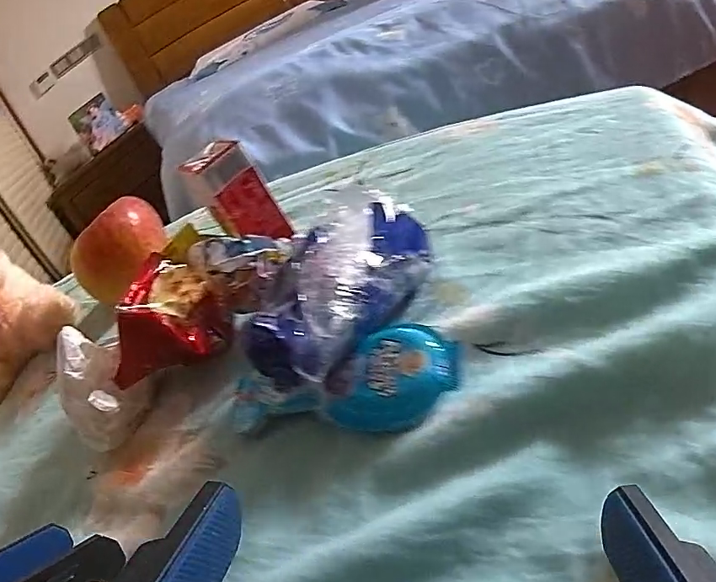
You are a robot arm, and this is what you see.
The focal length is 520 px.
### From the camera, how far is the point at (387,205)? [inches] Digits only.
8.9

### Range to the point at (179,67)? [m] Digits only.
2.180

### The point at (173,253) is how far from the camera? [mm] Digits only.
328

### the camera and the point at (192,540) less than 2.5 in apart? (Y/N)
N

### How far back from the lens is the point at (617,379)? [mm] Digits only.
152

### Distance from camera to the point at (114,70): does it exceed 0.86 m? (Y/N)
Y

